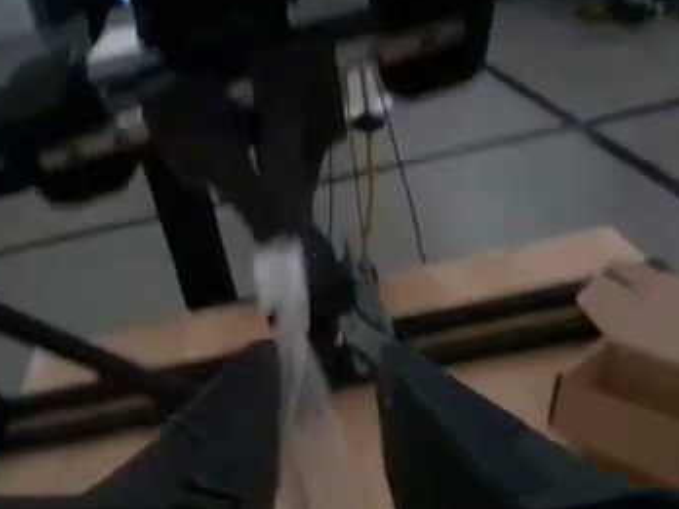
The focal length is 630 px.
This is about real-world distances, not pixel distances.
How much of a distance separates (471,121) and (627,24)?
5.025 feet

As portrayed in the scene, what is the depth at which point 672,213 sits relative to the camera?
7.139 feet

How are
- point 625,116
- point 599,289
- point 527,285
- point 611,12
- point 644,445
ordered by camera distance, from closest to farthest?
point 644,445
point 599,289
point 527,285
point 625,116
point 611,12

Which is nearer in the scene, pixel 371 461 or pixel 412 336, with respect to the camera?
pixel 371 461

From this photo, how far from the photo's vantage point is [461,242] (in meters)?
2.201

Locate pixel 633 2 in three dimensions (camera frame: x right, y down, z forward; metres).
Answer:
(1.710, -1.483, 3.971)

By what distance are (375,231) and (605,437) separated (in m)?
1.855

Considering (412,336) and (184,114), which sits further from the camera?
(412,336)

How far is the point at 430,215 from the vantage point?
7.813 feet

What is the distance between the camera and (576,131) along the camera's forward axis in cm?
279.4

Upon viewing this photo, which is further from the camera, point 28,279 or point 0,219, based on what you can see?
point 0,219

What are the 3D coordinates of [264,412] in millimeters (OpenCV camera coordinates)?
(-9, 19, 77)

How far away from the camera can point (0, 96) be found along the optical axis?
222mm

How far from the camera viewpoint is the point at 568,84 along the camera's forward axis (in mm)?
3247

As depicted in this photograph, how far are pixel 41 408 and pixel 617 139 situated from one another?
255.7 centimetres

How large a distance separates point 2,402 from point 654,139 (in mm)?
2612

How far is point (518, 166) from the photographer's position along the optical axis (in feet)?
8.583

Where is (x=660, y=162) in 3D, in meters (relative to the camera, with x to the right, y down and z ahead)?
(1.164, -0.335, 2.479)

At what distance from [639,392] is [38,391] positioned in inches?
23.87

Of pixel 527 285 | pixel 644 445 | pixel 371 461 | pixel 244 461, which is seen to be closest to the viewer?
pixel 244 461

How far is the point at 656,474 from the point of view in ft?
1.584

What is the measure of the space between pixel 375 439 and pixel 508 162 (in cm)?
221.6

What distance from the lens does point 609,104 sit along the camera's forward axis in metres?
2.989
